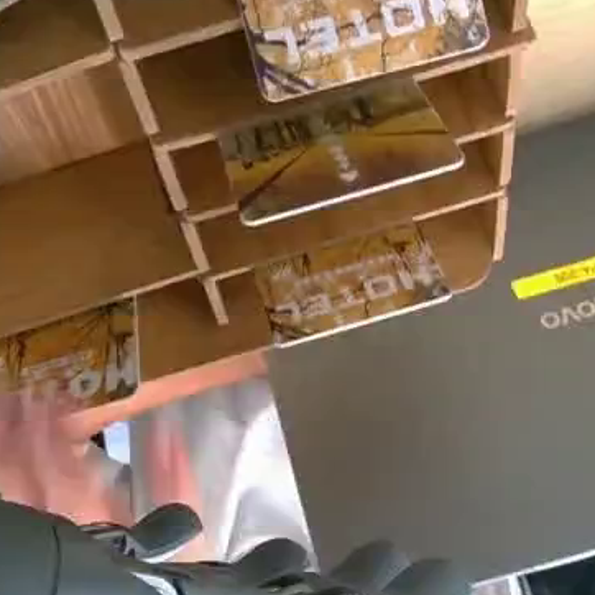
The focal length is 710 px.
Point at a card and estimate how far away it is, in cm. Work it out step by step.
Pixel: (365, 142)
Edge pixels: (228, 181), (440, 119)
Span in the image = √((440 - 228)² + (181 - 119)²) = 221 px
Real span ≈ 5.3 cm
Distance from the camera = focal length × real span / span in the image = 710 × 5.3 / 221 = 17.0 cm
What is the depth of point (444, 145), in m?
0.164
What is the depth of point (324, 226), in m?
0.220
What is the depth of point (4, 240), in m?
0.228
